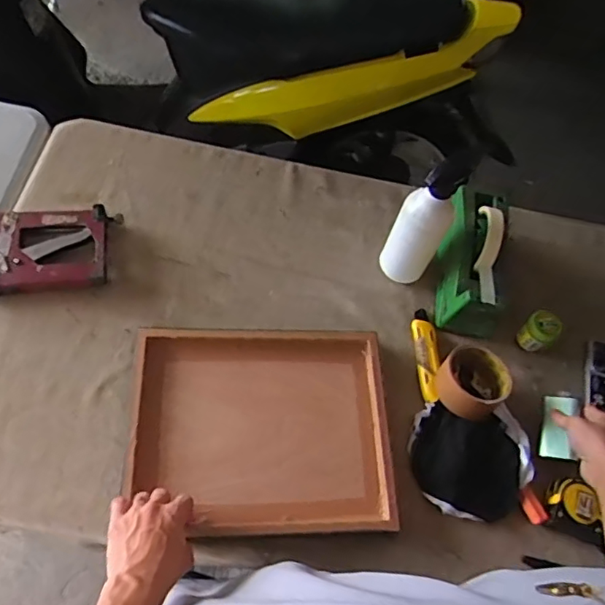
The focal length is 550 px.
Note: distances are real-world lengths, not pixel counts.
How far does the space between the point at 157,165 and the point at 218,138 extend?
628mm

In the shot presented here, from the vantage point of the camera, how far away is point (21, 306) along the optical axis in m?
0.730

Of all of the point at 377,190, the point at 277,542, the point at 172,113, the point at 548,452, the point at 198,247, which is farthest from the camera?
the point at 172,113

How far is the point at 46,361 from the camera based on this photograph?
70.4 centimetres

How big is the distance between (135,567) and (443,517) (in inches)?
14.58

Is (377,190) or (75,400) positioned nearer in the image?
(75,400)

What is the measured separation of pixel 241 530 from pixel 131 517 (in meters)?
0.133

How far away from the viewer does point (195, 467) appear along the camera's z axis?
64.5 cm

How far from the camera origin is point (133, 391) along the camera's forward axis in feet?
2.248

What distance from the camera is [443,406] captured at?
0.725 metres

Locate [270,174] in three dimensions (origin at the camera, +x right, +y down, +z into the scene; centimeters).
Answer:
(-5.3, -21.2, 90.2)

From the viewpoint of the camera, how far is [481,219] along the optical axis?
0.789m

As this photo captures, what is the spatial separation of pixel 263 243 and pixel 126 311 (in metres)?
0.226

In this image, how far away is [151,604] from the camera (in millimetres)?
474

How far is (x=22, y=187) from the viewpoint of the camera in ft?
2.690

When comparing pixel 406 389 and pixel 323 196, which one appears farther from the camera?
pixel 323 196

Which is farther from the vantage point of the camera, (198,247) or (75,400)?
(198,247)

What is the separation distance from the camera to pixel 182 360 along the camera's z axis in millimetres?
713

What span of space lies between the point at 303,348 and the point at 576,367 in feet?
1.352

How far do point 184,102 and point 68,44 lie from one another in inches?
16.21

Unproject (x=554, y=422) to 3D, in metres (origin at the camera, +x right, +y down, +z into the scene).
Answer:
(0.327, 0.156, 0.711)

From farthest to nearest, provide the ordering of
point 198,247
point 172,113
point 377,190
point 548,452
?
point 172,113 > point 377,190 > point 198,247 > point 548,452

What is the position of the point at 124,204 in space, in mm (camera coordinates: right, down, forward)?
(-271, -149, 829)
